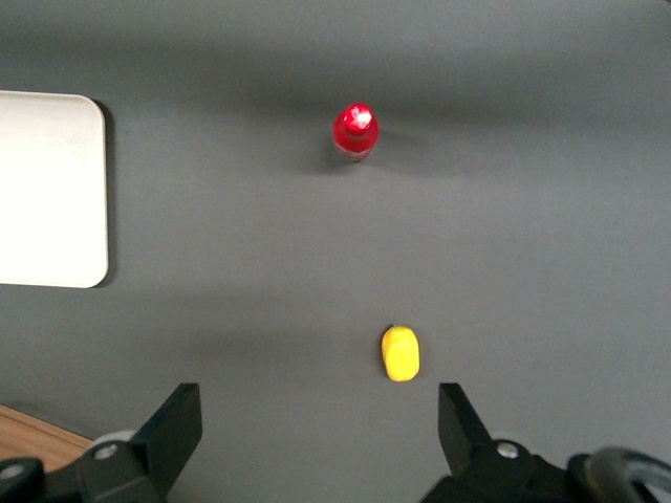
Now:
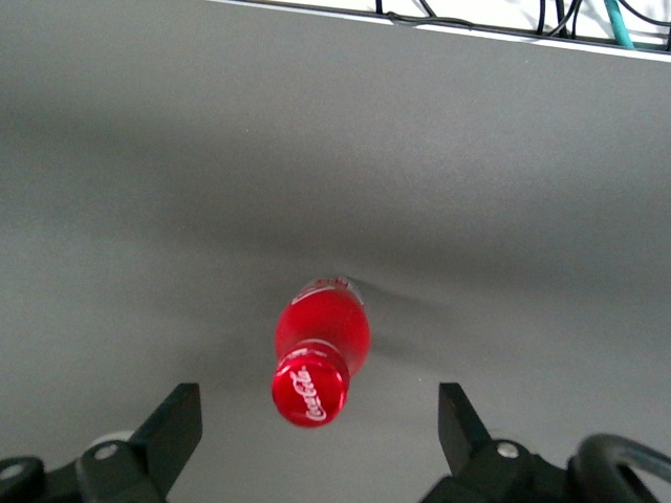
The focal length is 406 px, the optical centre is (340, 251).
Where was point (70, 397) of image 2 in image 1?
[205, 212]
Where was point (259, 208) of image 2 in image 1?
[306, 87]
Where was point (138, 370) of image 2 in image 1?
[244, 191]
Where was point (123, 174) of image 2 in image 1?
[223, 74]
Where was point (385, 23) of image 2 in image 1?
out of view
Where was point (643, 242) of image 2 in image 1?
[533, 89]
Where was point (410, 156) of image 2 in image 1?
[392, 48]
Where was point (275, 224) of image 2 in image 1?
[316, 97]
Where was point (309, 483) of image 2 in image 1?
[348, 249]
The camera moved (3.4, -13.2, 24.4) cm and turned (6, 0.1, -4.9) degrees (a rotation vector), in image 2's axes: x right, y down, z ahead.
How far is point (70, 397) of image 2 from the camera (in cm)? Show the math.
Match in image 1: (205, 212)
Lens distortion: small
With the camera's turn undone = (205, 212) rotated by (-6, -0.1, 4.9) degrees = (207, 243)
Shift in y = 243 - 397 = -154 px
Pixels from centre = 243 - 251 = -8 px
Depth = (focal length * move down - pixels from centre * move ahead) / shift = (406 * (-13.2) - (-8) * 24.4) / (-154) = (-5359.2 - (-195.2)) / (-154) = -5164 / (-154) = 33.5 cm
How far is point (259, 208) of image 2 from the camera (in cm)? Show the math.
Match in image 1: (306, 87)
Lens distortion: small
With the camera's turn undone = (306, 87) rotated by (-6, -0.1, 4.9) degrees = (318, 132)
Shift in y = 132 - 208 = -76 px
Pixels from centre = 132 - 251 = -119 px
Depth = (focal length * move down - pixels from centre * move ahead) / shift = (406 * (-13.2) - (-119) * 24.4) / (-76) = (-5359.2 - (-2903.6)) / (-76) = -2455.6 / (-76) = 32.3 cm
